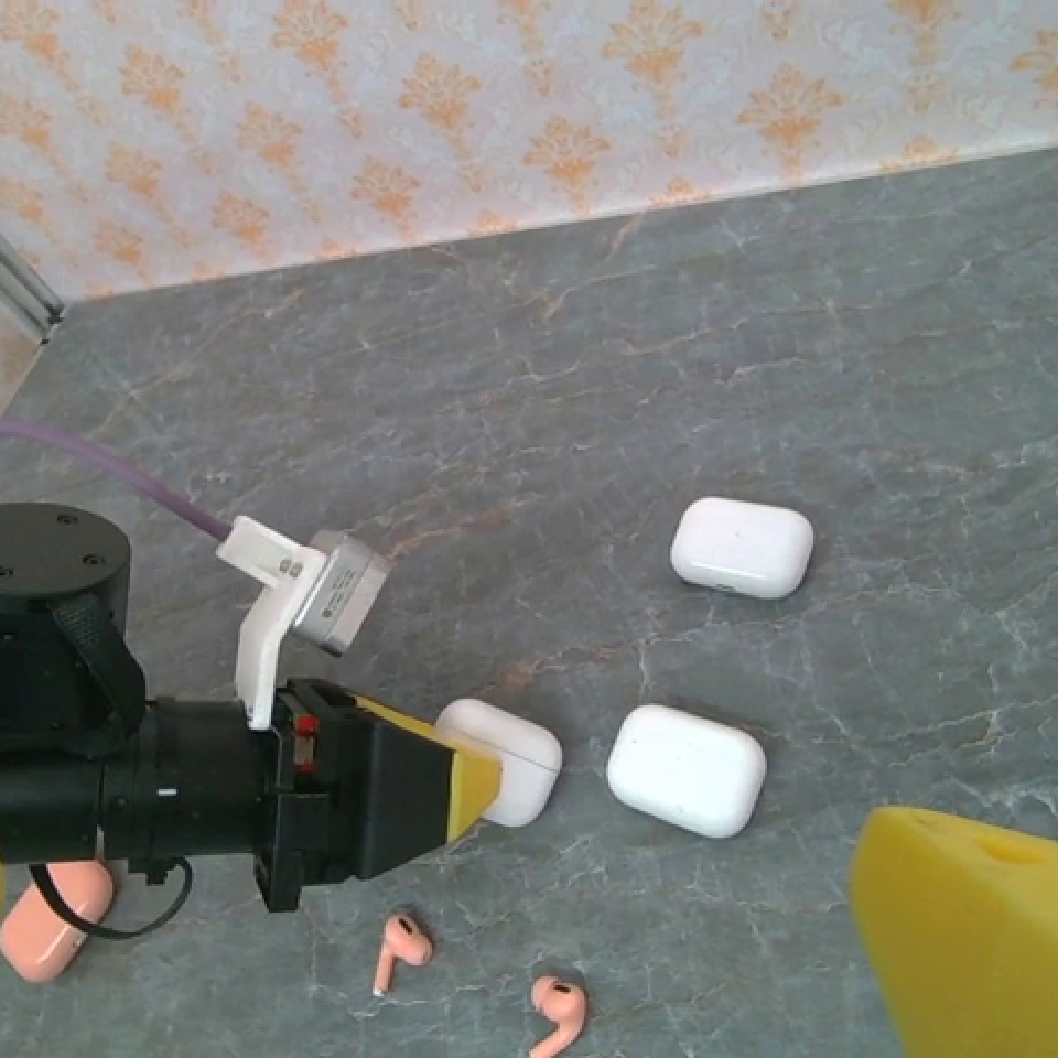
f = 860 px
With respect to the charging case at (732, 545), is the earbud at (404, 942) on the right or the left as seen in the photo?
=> left
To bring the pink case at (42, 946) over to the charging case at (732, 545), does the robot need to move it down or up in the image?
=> up
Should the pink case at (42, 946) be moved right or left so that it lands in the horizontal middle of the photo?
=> right
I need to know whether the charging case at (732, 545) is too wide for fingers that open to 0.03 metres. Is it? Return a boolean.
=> True
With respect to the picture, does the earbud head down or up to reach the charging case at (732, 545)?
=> up
